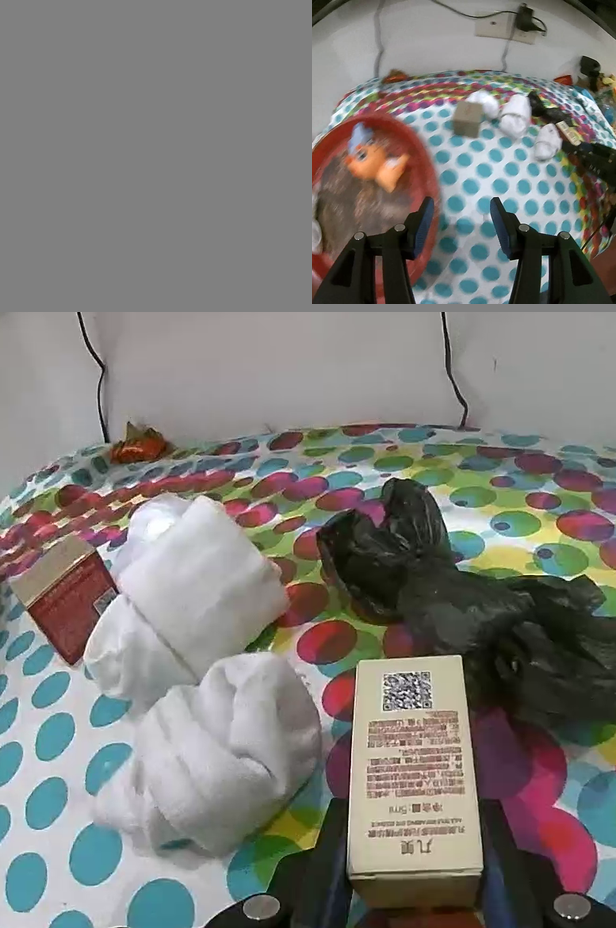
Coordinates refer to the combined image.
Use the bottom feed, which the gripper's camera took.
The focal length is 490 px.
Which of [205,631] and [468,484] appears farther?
[468,484]

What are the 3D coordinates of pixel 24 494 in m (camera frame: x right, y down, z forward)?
(-0.310, -0.141, 0.450)

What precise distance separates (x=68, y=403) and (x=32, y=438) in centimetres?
12.3

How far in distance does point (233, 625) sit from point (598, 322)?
26.6 cm

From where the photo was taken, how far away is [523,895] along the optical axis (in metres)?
0.070

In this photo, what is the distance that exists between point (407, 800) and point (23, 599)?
0.661 ft

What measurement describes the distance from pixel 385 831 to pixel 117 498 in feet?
1.233

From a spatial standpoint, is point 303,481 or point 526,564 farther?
point 303,481

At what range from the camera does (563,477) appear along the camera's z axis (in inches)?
9.34

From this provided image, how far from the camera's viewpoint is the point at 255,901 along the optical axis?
0.077 meters

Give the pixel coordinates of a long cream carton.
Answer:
[414, 771]

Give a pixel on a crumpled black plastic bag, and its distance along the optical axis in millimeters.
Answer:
(479,621), 128 millimeters

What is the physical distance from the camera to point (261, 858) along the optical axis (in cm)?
12.8

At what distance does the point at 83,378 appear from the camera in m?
0.445

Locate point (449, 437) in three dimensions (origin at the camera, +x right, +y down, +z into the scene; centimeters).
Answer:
(8.8, -12.4, 30.0)

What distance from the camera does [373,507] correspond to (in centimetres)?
25.4

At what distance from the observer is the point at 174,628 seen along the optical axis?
0.548 ft

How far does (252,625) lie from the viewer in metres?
0.183

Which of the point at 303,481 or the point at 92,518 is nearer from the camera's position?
the point at 303,481
